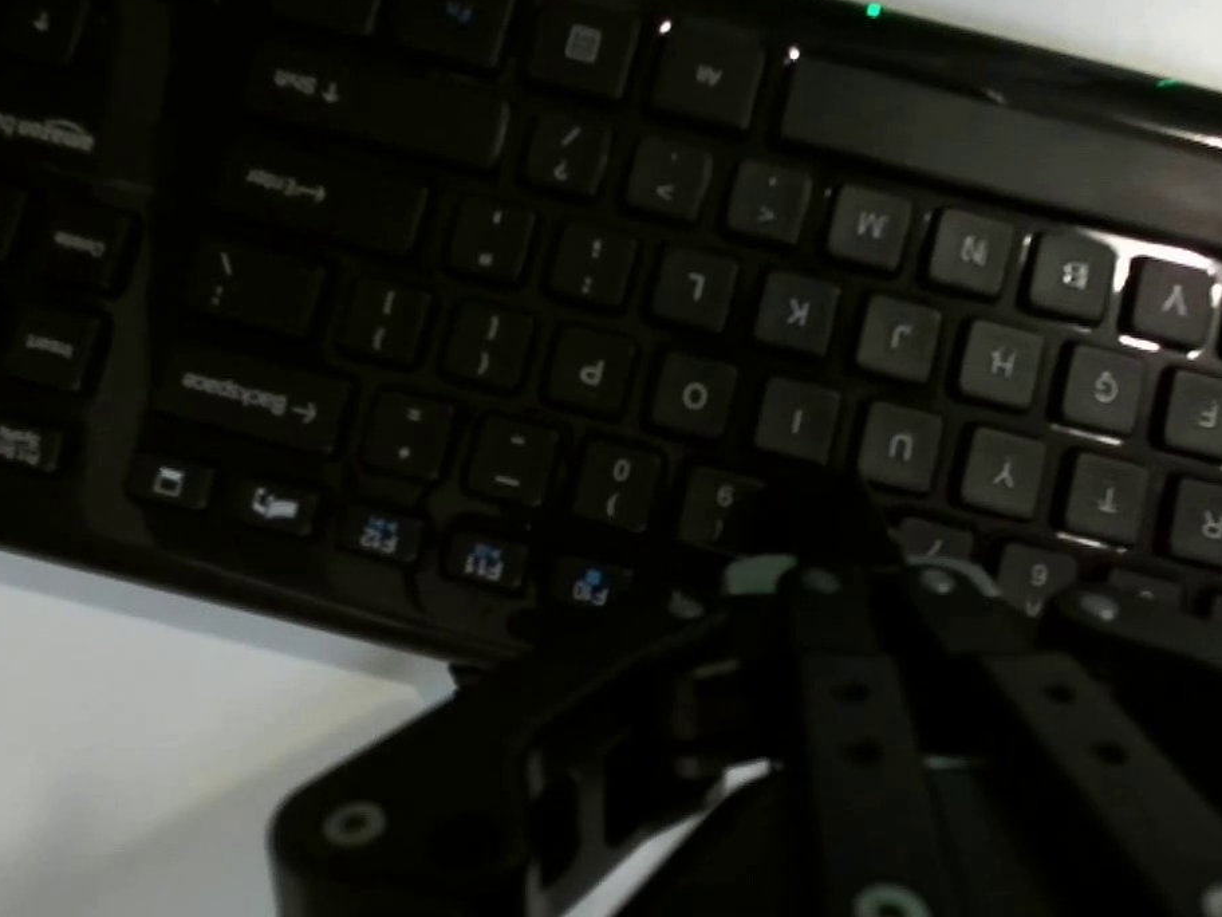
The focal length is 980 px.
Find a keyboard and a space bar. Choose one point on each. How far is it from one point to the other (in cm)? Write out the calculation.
Keyboard: pixel (345, 278), depth ≈ 17.8 cm
Space bar: pixel (1131, 181), depth ≈ 18.0 cm
Gap across the image ≈ 14.4 cm
Depth gap = 18.0 - 17.8 = 0.2 cm
Distance = sqrt(gap across the image^2 + depth gap^2) = sqrt(14.4^2 + 0.2^2) = 14.4 cm
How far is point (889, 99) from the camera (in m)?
0.180
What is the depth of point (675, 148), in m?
0.179
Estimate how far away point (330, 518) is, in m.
0.173
